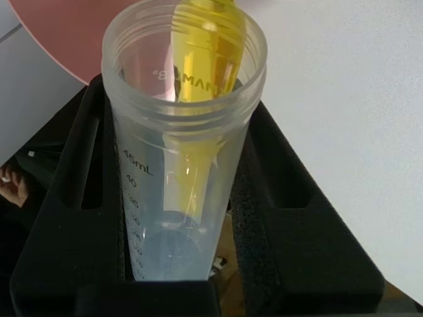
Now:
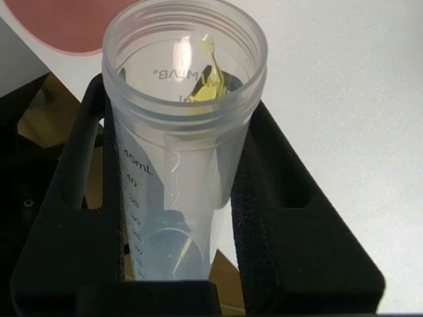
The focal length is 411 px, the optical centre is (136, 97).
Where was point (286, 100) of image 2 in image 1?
[401, 99]
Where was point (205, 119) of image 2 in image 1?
moved
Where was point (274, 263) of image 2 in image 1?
on the gripper
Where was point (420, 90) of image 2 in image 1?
out of view
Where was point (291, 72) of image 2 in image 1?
[403, 68]
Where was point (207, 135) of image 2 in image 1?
moved
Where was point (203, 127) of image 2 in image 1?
moved
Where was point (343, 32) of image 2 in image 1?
out of view
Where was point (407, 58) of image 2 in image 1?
out of view
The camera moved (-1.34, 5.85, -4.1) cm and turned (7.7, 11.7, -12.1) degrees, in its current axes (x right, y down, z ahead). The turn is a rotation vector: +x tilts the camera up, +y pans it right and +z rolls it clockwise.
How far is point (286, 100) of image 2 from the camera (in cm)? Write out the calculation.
In image 1: (401, 99)
Lens distortion: small
Without the rotation = (401, 99) rotated by (-7.7, -11.7, 12.1) degrees = (287, 194)
Parallax in y = 194 − 100 = 94 px
Pixels from centre = 194 − 97 = 97 px
Depth = (focal length × move down − pixels from centre × move ahead) / parallax = (411 × 5.85 − 97 × (-4.1)) / 94 = (2404.35 − (-397.7)) / 94 = 2802.05 / 94 = 29.8 cm
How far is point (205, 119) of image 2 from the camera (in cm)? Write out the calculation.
In image 1: it moved, so can't triangulate
Depth by eye ≈ 8.8 cm
